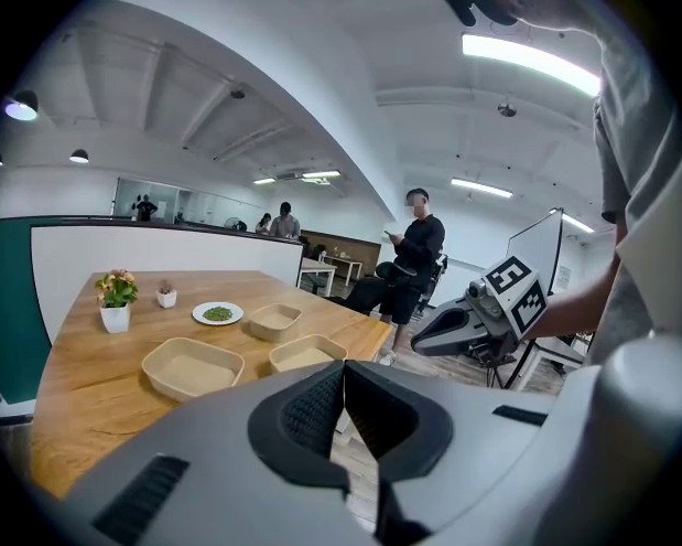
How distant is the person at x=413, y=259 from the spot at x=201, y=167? ~685 cm.
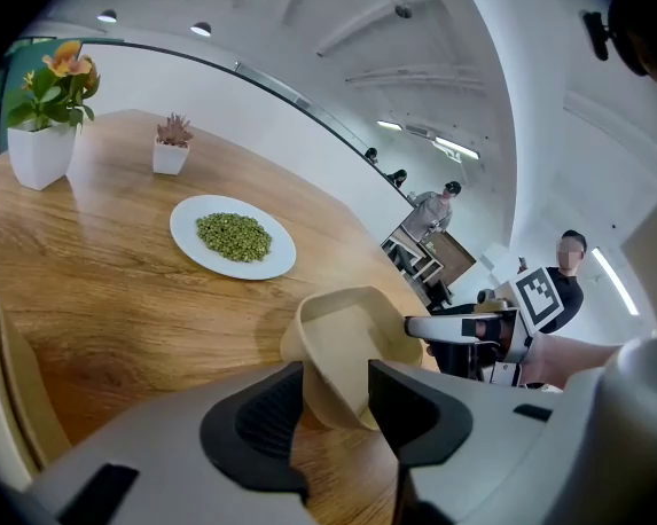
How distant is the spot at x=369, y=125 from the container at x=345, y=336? ~731 cm.
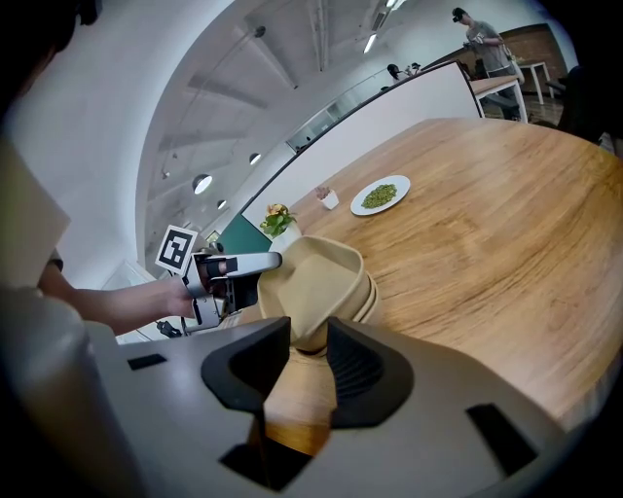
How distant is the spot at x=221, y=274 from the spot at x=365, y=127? ~92 cm.
